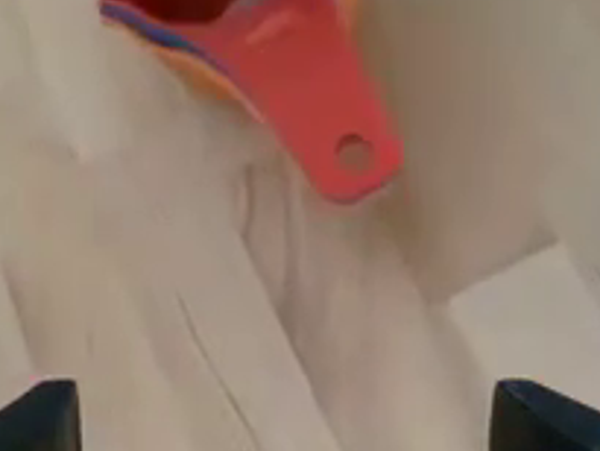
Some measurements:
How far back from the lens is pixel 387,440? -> That's 30.7 centimeters.
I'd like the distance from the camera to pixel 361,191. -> Its depth is about 28.8 centimeters.
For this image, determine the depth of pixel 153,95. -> The depth is 37.1 centimeters.
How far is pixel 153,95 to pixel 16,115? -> Close to 6.2 centimeters.
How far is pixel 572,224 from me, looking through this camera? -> I'd say 31.6 centimeters.
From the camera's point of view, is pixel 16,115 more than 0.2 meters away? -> yes
